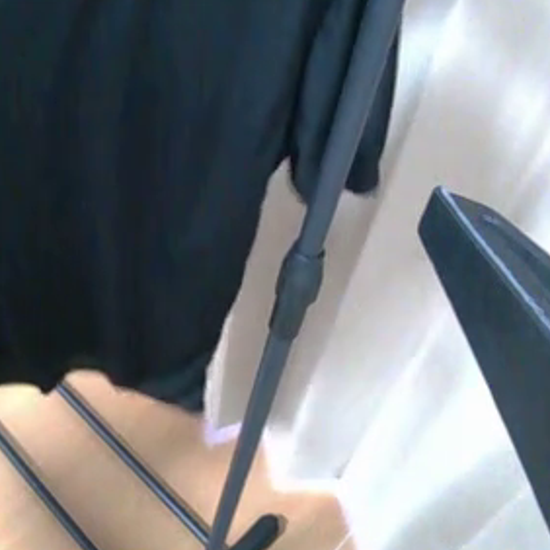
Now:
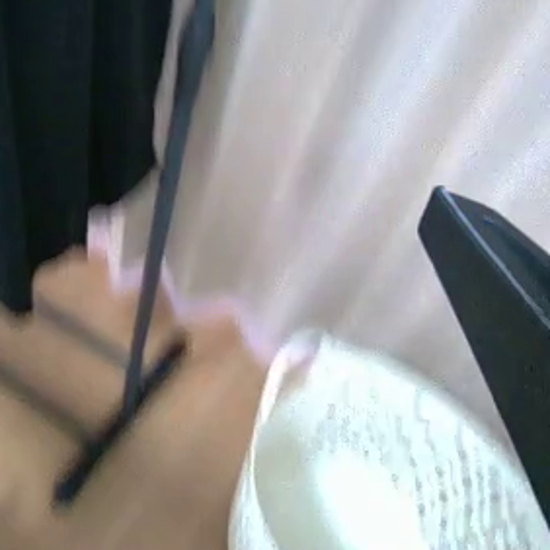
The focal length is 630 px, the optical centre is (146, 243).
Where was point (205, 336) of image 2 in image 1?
[304, 520]
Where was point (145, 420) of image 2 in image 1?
out of view
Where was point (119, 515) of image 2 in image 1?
out of view
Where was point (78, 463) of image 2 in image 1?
out of view
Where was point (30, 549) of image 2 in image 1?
out of view
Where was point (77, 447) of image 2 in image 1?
out of view
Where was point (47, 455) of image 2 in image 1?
out of view
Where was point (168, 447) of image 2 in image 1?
out of view
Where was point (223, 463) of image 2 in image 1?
out of view
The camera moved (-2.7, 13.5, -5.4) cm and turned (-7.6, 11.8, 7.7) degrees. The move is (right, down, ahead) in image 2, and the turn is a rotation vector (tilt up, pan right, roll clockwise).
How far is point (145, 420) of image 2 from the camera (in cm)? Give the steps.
In image 1: out of view, so can't triangulate
Depth ≈ 115.8 cm
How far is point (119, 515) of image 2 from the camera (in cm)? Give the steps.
In image 1: out of view, so can't triangulate
Depth ≈ 105.6 cm
